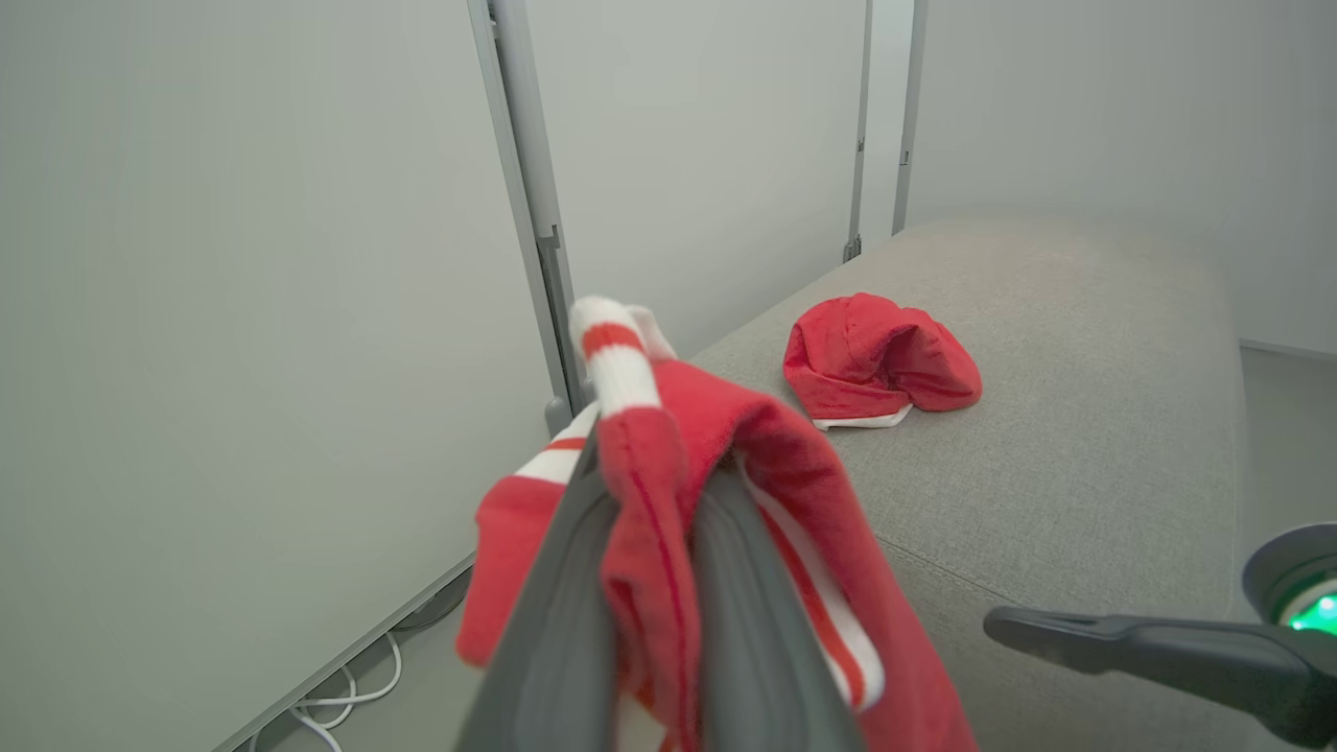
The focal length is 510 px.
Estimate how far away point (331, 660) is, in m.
0.618
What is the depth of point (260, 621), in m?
0.543
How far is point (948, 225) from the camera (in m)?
1.060
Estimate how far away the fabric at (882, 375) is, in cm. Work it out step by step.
Actual size ≈ 12.8 cm
Opposite edges: (860, 292), (895, 424)
Size in pixels = √((895 - 860)² + (424 - 292)²) = 137 px
Depth = focal length · actual size / size in pixels = 510 · 12.8 / 137 = 47.6 cm
